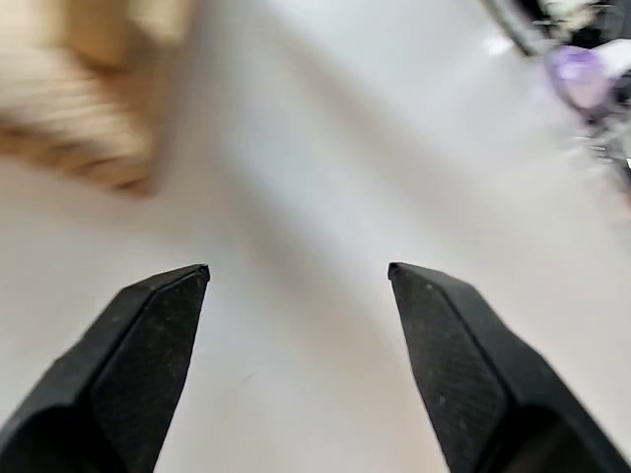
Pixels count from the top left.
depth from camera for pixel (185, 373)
3.3 inches
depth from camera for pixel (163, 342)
2.8 inches
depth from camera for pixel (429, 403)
3.0 inches
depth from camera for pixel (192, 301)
3.5 inches
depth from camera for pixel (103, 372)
2.1 inches
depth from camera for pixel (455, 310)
2.5 inches
